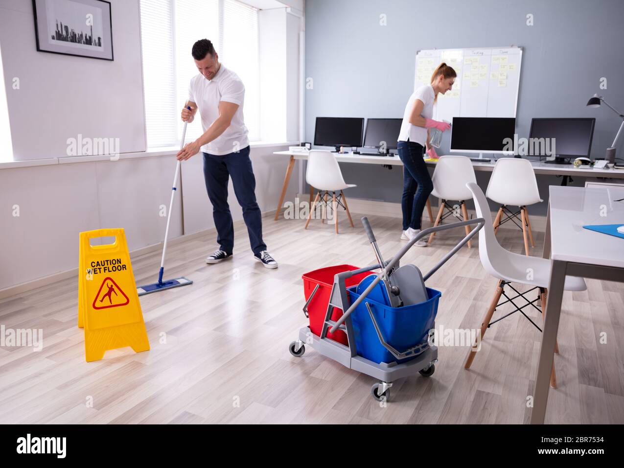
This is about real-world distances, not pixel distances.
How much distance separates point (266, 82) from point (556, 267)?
4.87 m

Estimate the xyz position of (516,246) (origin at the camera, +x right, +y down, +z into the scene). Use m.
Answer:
(1.82, 0.11, 4.29)

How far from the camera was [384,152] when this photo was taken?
5.19 m

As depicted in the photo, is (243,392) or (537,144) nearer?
(243,392)

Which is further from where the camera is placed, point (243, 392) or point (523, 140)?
point (523, 140)

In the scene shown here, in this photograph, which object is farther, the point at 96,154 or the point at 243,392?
the point at 96,154

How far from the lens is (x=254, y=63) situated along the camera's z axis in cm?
563

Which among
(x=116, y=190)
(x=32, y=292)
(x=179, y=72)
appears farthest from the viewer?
(x=179, y=72)

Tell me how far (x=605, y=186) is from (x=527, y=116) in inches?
57.6

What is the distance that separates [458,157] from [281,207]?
7.56ft

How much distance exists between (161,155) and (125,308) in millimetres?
1997

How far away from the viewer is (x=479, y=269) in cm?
356

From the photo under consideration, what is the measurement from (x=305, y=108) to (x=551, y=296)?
193 inches

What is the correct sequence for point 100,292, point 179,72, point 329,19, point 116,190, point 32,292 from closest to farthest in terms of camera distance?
point 100,292 → point 32,292 → point 116,190 → point 179,72 → point 329,19

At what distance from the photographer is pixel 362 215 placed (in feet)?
18.6

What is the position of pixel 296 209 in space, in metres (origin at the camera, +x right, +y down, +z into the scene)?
(-0.19, -0.30, 5.87)

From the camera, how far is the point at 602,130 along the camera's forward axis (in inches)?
181

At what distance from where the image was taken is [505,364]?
86.1 inches

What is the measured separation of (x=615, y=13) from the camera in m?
4.40

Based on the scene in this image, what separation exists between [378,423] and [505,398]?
55 cm

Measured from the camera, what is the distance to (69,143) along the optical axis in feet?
10.4

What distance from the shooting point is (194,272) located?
341 centimetres

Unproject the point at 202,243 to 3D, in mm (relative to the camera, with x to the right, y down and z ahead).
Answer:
(-968, 84, 4235)
